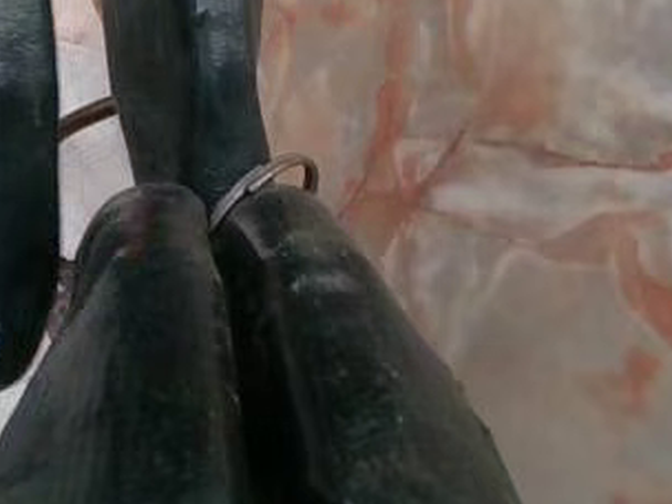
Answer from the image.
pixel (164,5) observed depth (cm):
12.5
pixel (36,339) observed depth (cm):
10.1
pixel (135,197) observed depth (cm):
9.1
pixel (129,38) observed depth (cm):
13.9
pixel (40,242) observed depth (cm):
9.9
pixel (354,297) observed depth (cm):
7.2
